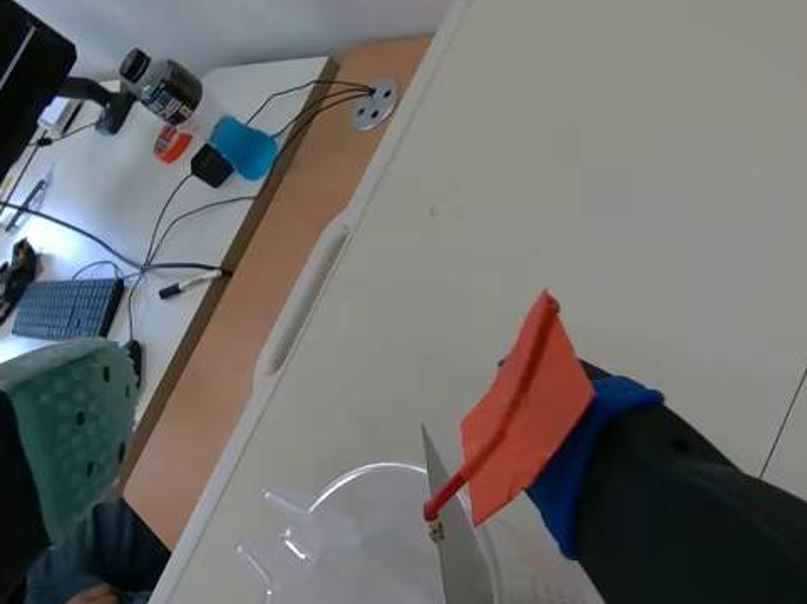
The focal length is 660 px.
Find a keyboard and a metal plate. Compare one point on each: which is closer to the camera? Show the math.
Keyboard: at (56, 310), depth ~ 119.8 cm
Metal plate: at (372, 109), depth ~ 83.5 cm
Compare the depths: 83.5 < 119.8
Closer to the camera: metal plate
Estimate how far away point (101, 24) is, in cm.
126.7
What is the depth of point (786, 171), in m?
0.257
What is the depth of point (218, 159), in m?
0.961
